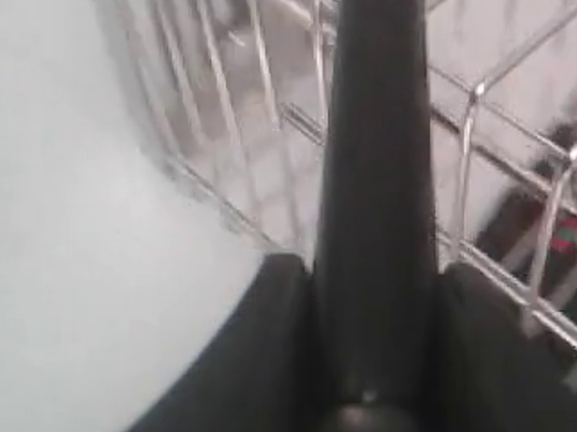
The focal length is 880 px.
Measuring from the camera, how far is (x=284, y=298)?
0.111m

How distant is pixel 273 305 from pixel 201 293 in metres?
0.251

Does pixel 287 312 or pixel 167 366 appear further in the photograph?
pixel 167 366

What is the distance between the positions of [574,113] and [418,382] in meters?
0.416

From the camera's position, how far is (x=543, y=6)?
43.7cm

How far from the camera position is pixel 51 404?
332 millimetres

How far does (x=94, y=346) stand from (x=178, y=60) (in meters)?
0.108

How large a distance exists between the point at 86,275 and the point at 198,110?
6.9cm

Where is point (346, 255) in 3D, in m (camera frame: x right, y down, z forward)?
(0.008, 0.005, 0.118)

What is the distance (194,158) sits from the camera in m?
0.334

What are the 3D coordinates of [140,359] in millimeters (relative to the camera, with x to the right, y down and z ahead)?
(-55, 54, 350)

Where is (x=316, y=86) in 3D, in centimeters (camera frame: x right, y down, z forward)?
(1.1, -5.2, 35.6)

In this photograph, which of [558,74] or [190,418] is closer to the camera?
[190,418]

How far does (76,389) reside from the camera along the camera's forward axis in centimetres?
33.7

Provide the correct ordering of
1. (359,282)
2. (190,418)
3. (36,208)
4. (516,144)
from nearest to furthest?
(190,418) → (359,282) → (36,208) → (516,144)

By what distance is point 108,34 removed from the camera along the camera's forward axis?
0.296 meters

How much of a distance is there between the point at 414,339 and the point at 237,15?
23.3 centimetres

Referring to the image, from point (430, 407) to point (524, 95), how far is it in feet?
1.221

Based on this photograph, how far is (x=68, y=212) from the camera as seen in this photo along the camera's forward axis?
1.016ft

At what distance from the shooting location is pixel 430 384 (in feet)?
0.355

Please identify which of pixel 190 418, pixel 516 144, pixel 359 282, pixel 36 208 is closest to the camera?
pixel 190 418

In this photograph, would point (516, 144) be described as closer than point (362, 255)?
No

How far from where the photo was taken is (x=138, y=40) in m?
0.303
